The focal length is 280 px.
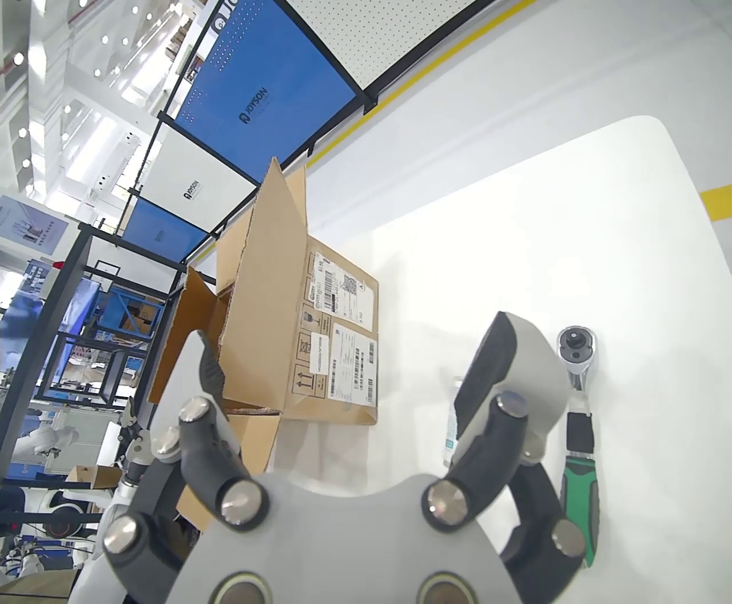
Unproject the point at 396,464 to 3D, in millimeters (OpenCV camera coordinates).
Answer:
(48, 210, 350)

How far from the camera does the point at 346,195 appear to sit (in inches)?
72.89

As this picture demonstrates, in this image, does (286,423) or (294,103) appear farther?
(294,103)

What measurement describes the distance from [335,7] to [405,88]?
640 mm

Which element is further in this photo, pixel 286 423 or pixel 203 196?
pixel 203 196

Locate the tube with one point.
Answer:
(452,417)

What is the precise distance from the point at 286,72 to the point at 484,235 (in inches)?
89.99

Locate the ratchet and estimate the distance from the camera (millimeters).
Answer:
(578, 400), 235 millimeters

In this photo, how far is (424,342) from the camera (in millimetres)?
382

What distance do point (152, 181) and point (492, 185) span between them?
3643 millimetres

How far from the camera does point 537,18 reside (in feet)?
4.08

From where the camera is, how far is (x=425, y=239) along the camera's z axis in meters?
0.44

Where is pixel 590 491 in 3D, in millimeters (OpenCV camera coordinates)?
(185, 151, 204)

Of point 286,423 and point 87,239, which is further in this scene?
point 87,239

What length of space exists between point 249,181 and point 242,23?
52.63 inches

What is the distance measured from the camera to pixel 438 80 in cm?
161.3

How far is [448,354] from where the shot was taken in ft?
1.16

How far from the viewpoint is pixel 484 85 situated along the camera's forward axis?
52.81 inches

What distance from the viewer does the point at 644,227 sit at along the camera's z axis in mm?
250
